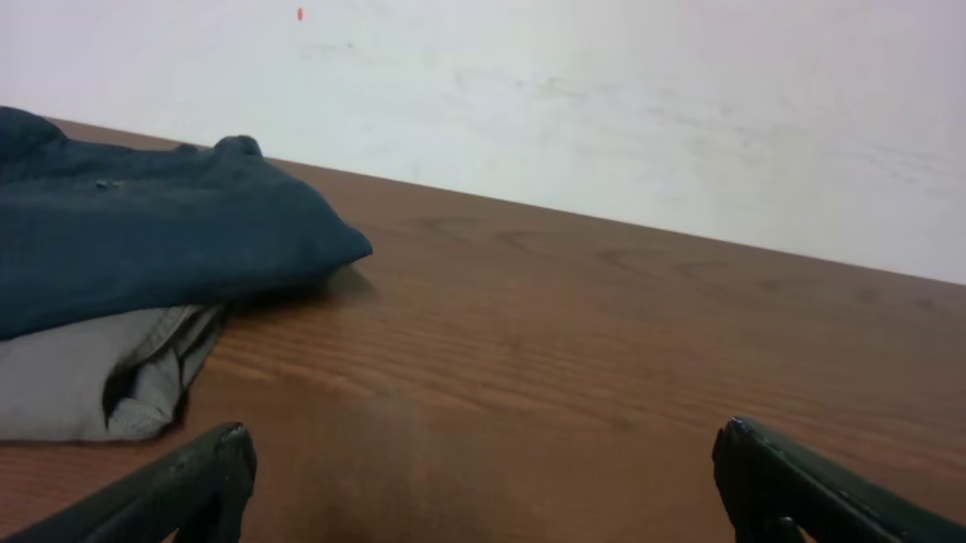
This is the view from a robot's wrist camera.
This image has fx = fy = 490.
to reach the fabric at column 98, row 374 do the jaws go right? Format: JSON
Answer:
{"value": false}
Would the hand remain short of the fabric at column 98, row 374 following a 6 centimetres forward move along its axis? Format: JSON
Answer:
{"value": true}
